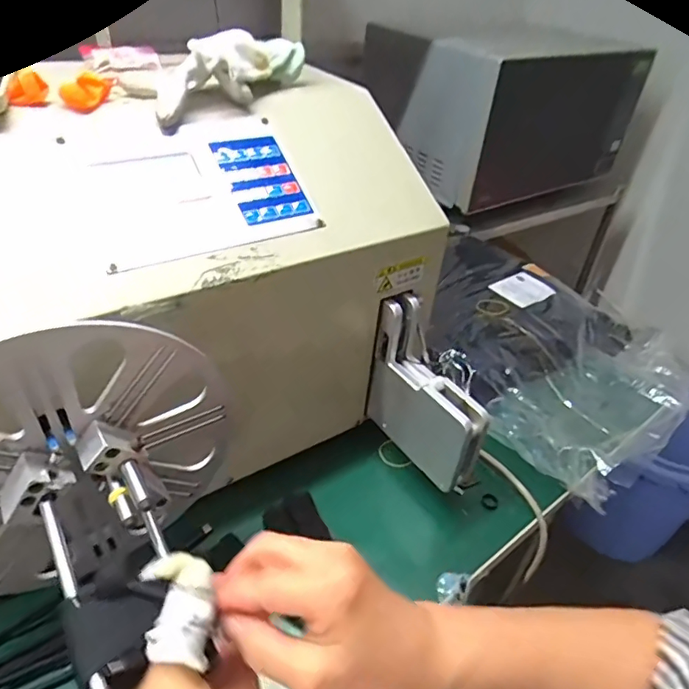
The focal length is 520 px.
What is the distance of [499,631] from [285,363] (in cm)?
38.0

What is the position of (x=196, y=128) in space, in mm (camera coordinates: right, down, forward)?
(-114, -166, 403)

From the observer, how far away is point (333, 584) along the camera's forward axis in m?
0.258

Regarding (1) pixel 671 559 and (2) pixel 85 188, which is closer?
(2) pixel 85 188

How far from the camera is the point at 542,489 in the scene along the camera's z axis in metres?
0.543

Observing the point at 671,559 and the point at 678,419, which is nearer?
the point at 678,419

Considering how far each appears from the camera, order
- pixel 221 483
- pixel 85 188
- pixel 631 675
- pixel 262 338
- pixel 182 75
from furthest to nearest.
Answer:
pixel 262 338 → pixel 221 483 → pixel 182 75 → pixel 85 188 → pixel 631 675

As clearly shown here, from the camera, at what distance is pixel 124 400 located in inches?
12.90

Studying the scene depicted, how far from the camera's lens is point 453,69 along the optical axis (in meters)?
0.816

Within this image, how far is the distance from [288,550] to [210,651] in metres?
0.066

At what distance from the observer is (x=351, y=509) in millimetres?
566

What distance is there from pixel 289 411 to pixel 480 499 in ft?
0.791

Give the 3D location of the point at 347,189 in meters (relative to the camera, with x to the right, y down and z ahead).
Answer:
(0.004, -0.167, 0.563)

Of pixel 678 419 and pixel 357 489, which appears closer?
pixel 357 489

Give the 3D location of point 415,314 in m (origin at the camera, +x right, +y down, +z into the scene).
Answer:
(0.066, -0.028, 0.484)

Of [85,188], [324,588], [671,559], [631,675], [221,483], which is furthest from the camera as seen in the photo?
[671,559]

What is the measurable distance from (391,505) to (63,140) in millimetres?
430

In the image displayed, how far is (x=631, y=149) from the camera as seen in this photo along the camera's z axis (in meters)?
0.996

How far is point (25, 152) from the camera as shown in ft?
1.137

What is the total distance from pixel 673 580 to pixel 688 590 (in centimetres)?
5.0

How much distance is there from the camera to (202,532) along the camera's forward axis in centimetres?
46.1

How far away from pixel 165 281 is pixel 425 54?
70.4 centimetres

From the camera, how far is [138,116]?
1.292ft
